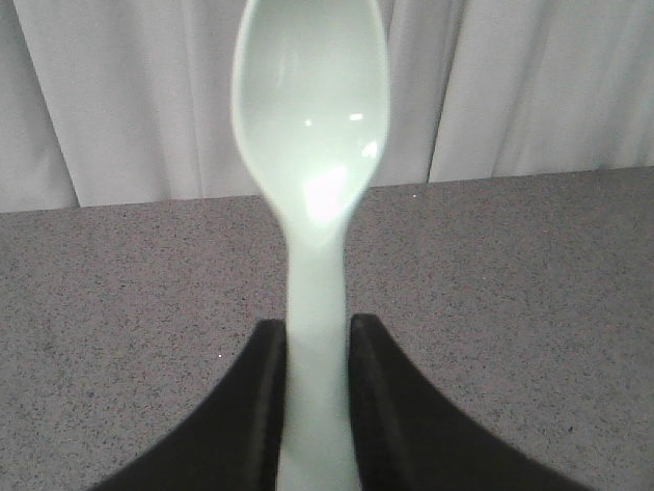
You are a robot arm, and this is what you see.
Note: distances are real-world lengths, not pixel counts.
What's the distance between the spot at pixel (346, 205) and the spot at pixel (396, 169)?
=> Somewhere around 0.643 m.
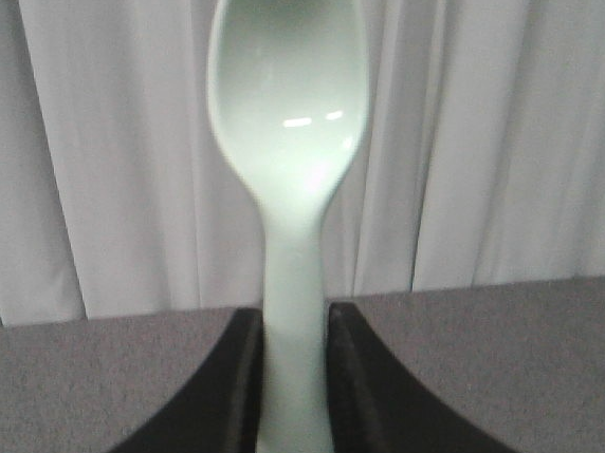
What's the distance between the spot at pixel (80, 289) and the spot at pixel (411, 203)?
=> Somewhere around 0.498 m.
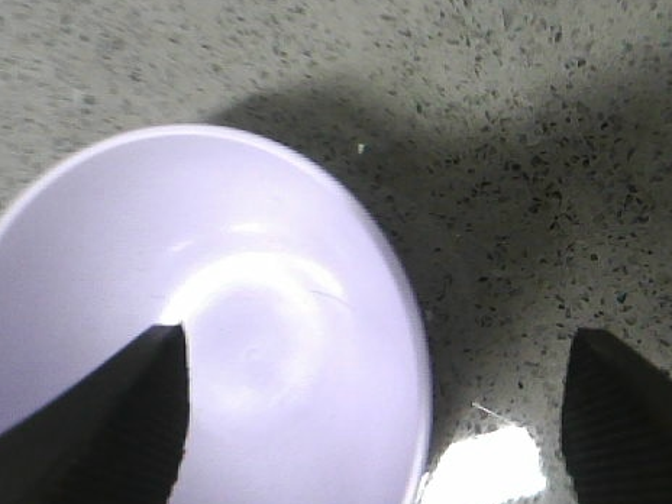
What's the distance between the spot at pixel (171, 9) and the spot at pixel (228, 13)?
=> Somewhere around 0.018 m.
